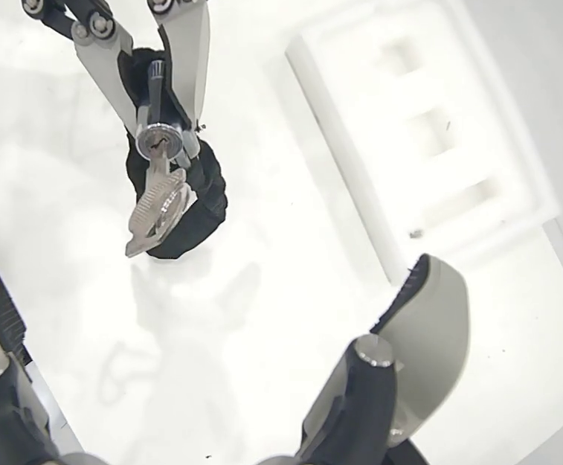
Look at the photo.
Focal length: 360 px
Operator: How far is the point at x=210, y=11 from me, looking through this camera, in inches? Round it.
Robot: approx. 16 in
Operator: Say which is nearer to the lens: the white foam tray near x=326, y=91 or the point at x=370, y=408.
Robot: the point at x=370, y=408
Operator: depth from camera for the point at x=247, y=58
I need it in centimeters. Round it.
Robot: approx. 43 cm
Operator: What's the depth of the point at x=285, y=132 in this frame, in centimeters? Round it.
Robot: approx. 43 cm
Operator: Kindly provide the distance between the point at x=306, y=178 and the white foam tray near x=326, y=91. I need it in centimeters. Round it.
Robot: approx. 10 cm
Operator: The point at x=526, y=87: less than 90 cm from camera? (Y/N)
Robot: N
